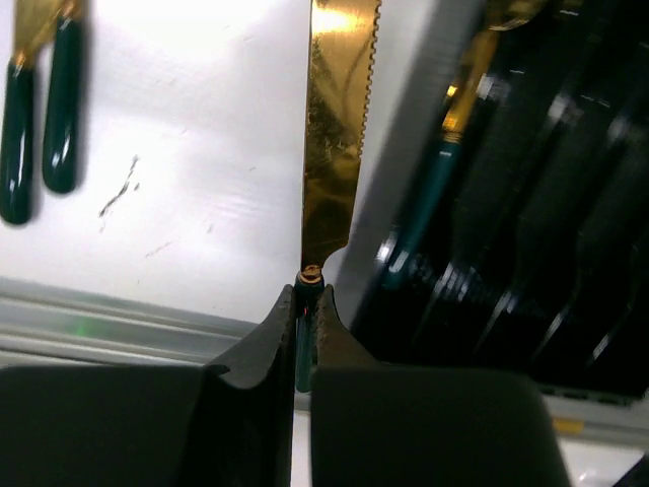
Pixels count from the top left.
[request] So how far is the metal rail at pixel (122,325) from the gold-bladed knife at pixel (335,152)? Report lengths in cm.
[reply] Best guess: 19.8 centimeters.
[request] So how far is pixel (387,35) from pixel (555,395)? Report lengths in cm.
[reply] Best guess: 23.8 centimeters.
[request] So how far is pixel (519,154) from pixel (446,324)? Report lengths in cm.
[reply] Best guess: 10.5 centimeters.
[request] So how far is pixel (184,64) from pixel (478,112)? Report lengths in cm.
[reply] Best guess: 14.4 centimeters.
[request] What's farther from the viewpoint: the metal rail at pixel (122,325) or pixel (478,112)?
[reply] The metal rail at pixel (122,325), I'd say.
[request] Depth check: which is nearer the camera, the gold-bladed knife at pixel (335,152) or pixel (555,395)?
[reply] The gold-bladed knife at pixel (335,152).
